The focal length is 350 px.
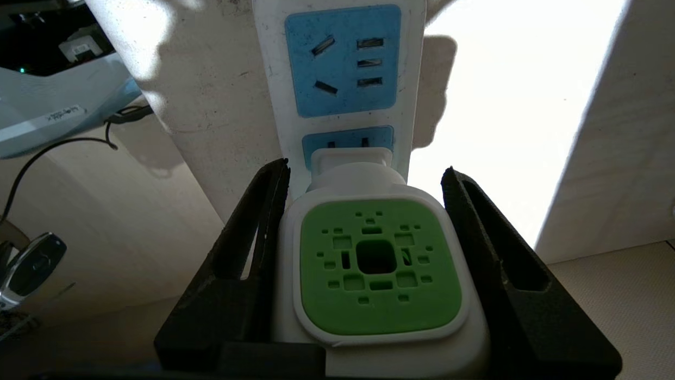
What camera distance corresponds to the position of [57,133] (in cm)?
65.7

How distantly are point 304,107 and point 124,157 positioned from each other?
39.50 inches

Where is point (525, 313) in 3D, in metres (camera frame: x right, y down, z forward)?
(0.036, 0.024, 0.067)

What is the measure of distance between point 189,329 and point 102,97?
0.71 metres

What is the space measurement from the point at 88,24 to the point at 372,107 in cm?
70.1

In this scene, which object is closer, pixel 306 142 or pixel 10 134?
pixel 306 142

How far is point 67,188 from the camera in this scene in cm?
100.2

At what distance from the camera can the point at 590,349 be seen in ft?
0.20

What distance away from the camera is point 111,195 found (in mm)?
1037

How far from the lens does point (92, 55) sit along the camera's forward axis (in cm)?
59.8

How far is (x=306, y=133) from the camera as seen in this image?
134 mm

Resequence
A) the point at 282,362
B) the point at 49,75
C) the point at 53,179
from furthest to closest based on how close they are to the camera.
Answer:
the point at 53,179
the point at 49,75
the point at 282,362

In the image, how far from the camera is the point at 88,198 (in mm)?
1037

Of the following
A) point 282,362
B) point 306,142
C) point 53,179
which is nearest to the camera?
point 282,362

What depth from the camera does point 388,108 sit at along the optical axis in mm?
131

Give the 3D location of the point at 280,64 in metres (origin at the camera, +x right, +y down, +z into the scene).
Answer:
(-0.019, -0.041, 0.116)

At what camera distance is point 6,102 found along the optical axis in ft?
1.98

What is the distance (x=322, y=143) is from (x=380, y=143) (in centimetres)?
2.3

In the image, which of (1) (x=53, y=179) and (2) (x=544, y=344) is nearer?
(2) (x=544, y=344)

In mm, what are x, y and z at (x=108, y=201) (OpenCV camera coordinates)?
(-692, 35, 1050)

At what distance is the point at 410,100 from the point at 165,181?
1033 millimetres

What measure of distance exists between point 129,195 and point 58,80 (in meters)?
0.52

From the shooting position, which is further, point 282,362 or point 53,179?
point 53,179
